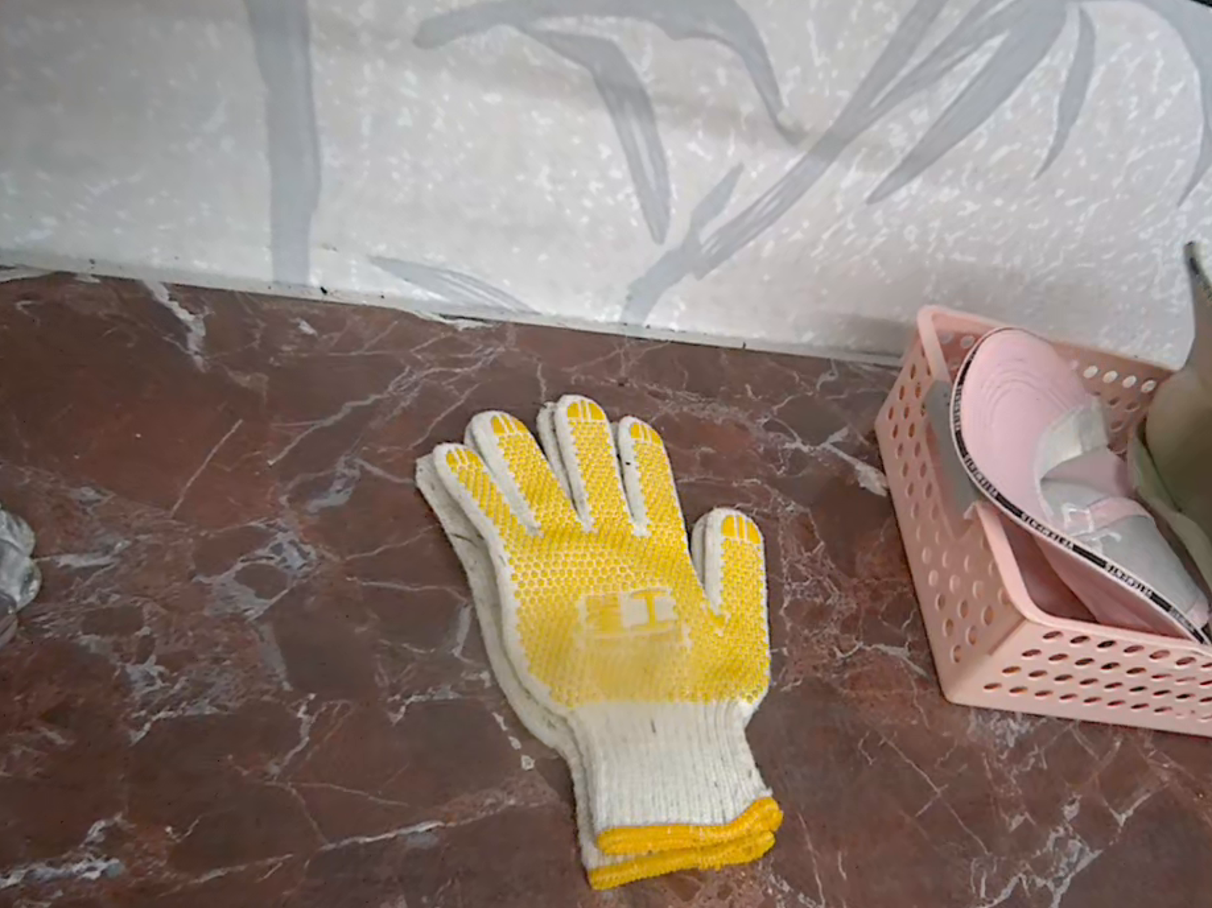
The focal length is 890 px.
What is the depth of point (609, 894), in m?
0.342
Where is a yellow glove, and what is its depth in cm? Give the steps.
Location: (631, 618)
Endpoints: (560, 402), (727, 859)
Size in pixels = √((727 − 560)² + (859 − 402)²) = 487 px
Physical size ≈ 23.1 cm
Depth = focal length × physical size ÷ size in pixels = 890 × 23.1 ÷ 487 = 42.2 cm
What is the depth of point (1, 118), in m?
0.413
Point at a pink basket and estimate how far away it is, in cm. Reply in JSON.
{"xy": [1027, 661], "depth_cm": 42.0}
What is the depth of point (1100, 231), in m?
0.626
